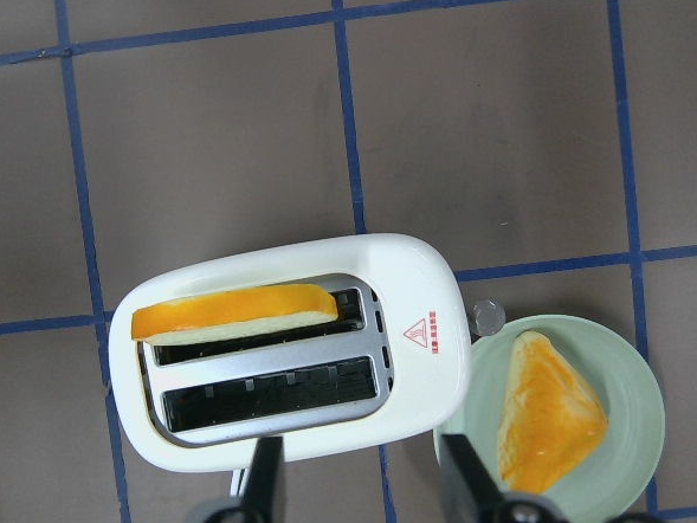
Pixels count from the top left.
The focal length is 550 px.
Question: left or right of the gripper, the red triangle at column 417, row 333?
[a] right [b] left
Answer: [a] right

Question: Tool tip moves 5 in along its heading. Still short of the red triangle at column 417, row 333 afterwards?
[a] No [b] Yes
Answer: [b] Yes

